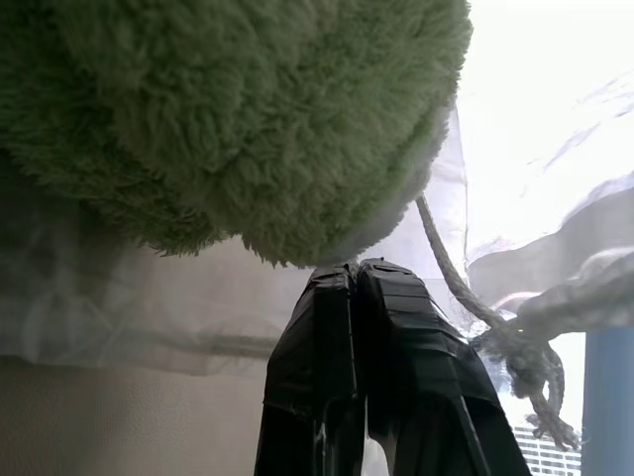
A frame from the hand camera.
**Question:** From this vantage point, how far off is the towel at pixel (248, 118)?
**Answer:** 5.5 cm.

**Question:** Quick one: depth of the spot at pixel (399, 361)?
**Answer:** 6.1 cm.

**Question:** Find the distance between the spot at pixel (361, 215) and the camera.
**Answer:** 6.2 cm.

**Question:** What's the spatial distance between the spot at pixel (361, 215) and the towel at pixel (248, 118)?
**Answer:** 2.2 cm.

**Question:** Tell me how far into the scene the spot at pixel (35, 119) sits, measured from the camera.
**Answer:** 5.9 cm.

